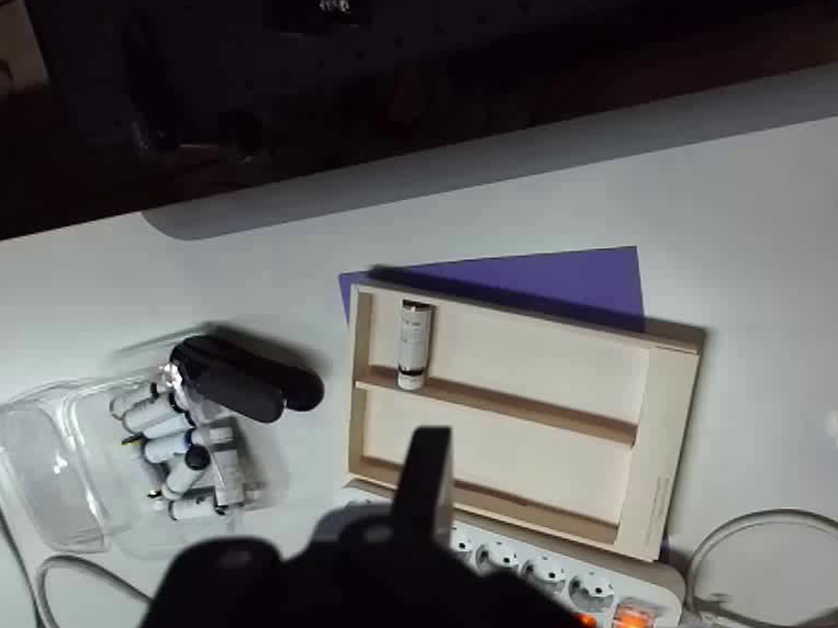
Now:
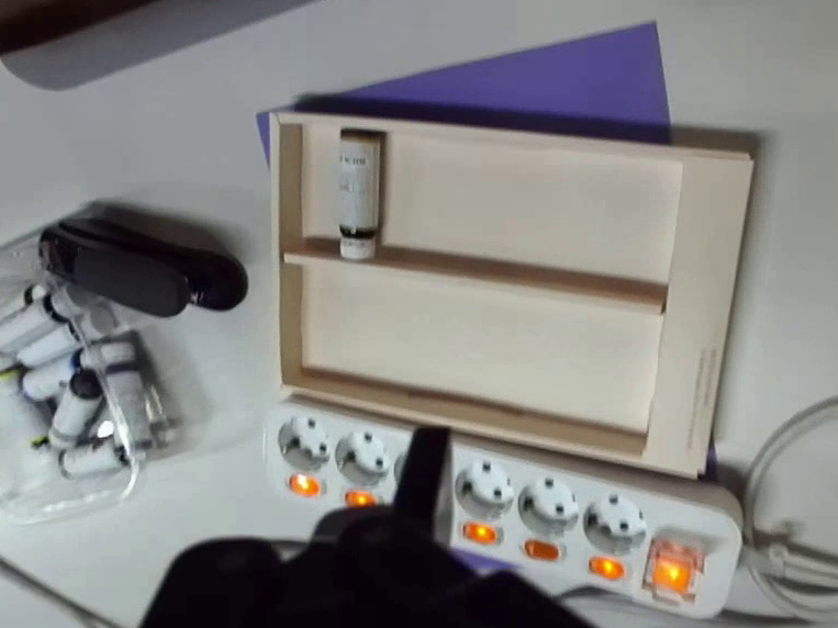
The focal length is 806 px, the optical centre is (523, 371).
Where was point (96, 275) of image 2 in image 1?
[216, 388]
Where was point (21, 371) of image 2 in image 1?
[143, 441]
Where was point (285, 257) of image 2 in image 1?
[356, 383]
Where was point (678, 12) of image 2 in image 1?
[652, 241]
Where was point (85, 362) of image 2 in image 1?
[195, 440]
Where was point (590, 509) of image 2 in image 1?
[574, 578]
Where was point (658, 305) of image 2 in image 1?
[629, 438]
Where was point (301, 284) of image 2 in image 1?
[365, 401]
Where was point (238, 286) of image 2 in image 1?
[317, 392]
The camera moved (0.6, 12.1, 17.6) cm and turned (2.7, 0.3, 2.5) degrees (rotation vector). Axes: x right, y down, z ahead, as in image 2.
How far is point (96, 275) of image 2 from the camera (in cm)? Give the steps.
Same point in image 1: (216, 388)
Lens distortion: small
Corrected for the turn = (216, 388) rotated by (-2.7, -0.3, -2.5) degrees = (212, 440)
Shift in y = 440 - 275 = 165 px
Pixels from centre = 440 - 371 = 69 px
Depth = (focal length * move down - pixels from centre * move ahead) / shift = (806 * 12.1 - 69 * 17.6) / 165 = (9752.6 - 1214.4) / 165 = 8538.2 / 165 = 51.7 cm
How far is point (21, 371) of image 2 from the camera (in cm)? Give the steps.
Same point in image 1: (143, 441)
Lens distortion: small
Corrected for the turn = (143, 441) rotated by (-2.7, -0.3, -2.5) degrees = (140, 496)
Shift in y = 496 - 371 = 125 px
Pixels from centre = 496 - 371 = 125 px
Depth = (focal length * move down - pixels from centre * move ahead) / shift = (806 * 12.1 - 125 * 17.6) / 125 = (9752.6 - 2200) / 125 = 7552.6 / 125 = 60.4 cm
